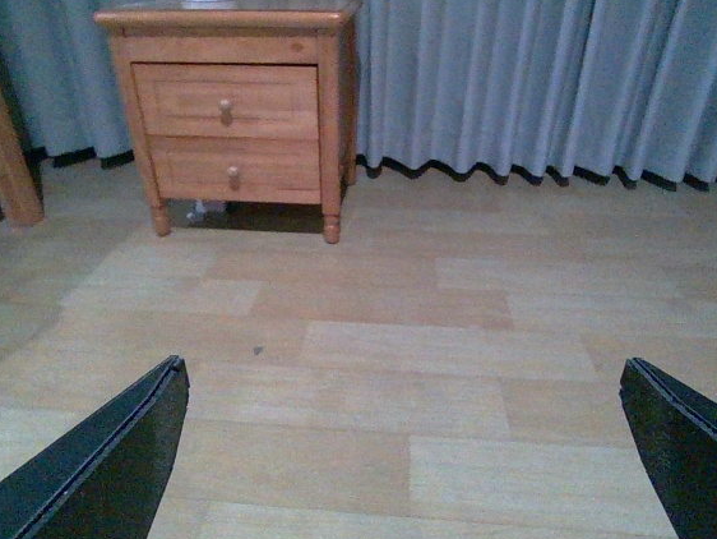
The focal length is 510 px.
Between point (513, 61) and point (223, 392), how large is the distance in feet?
3.26

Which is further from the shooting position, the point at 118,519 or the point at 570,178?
the point at 570,178

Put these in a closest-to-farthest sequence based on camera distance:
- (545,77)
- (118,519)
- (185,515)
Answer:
(118,519), (185,515), (545,77)

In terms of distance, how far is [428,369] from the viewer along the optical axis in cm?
87.8

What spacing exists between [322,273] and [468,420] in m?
0.47

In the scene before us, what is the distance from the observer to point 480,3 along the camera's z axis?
3.737 ft

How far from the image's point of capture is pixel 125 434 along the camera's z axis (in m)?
0.08

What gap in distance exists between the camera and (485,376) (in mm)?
863

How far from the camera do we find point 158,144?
1059mm

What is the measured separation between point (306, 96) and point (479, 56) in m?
0.49

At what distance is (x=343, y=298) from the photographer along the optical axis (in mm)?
1044

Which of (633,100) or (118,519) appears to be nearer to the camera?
(118,519)

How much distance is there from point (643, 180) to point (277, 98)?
1.14 meters

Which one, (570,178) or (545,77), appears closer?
(545,77)

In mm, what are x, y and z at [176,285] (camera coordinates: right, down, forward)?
(-387, 34, 1084)

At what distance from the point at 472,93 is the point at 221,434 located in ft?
3.22

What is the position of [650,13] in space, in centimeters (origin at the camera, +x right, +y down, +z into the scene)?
(63.2, -55.5, 108.2)

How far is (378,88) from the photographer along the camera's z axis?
127.0cm

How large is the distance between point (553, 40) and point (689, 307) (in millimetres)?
663

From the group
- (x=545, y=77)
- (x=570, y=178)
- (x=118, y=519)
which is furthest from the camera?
(x=570, y=178)

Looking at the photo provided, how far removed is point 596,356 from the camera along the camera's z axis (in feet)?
2.96

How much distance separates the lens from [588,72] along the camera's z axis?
1.17m

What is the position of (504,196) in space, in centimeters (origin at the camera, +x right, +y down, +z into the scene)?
(41.6, -20.9, 144.2)
